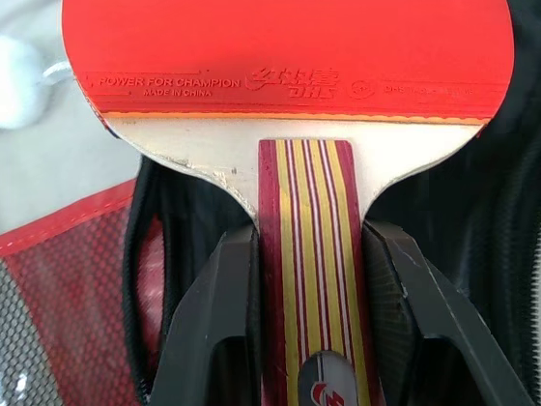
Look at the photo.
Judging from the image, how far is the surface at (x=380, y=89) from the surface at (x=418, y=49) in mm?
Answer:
approximately 16 millimeters
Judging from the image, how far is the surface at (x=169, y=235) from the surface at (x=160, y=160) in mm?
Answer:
approximately 63 millimeters
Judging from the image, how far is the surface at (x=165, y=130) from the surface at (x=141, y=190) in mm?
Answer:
approximately 71 millimeters
